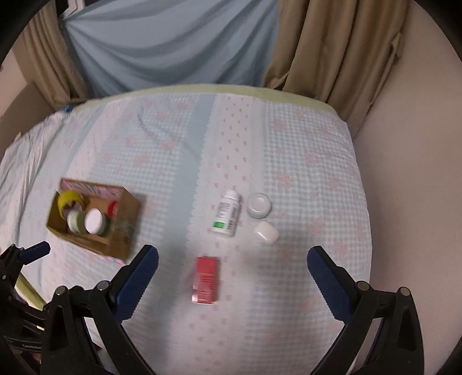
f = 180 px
farther object (the white-lidded jar at pixel x=94, y=220 | the checked bedcover): checked bedcover
the white pill bottle real width (mm): 51
the small round jar at pixel x=259, y=205 est. width (mm): 56
the red carton/the white earbud case closer to camera: red carton
camera depth of the white pill bottle (mm): 389
